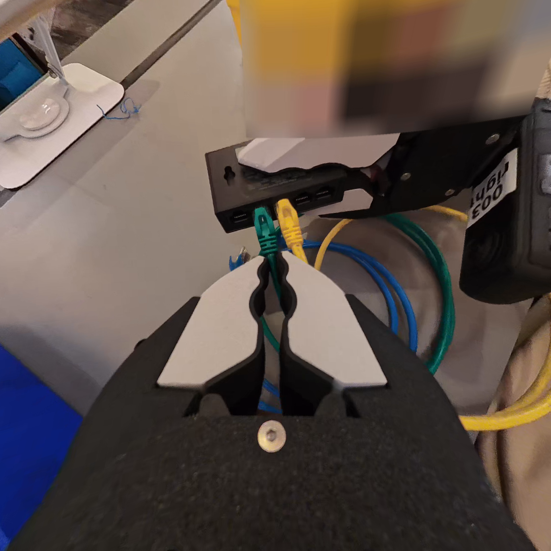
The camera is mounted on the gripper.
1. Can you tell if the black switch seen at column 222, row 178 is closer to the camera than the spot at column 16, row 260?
Yes.
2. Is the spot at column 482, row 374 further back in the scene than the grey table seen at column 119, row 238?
No.
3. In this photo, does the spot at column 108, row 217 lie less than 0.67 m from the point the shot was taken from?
Yes.
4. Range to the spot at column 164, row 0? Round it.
0.44 m.
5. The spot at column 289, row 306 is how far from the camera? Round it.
0.10 m.
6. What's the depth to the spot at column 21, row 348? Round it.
0.24 m.
